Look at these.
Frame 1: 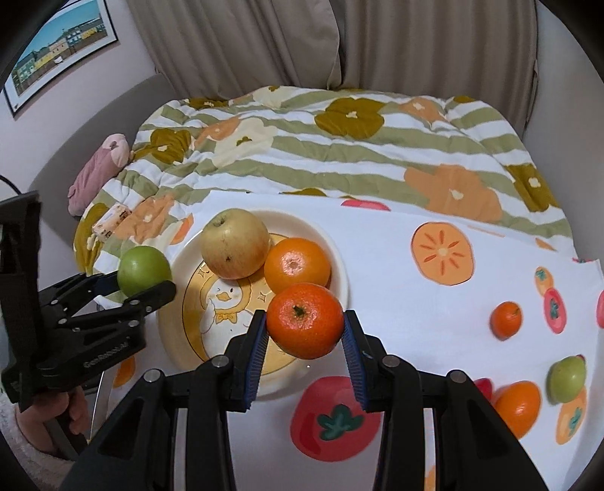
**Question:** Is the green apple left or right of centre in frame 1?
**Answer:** left

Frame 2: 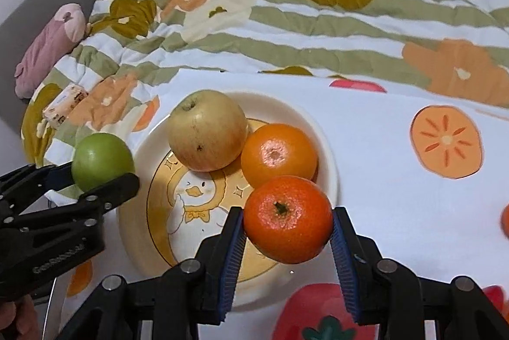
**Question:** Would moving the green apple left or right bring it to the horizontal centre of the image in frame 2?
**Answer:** right

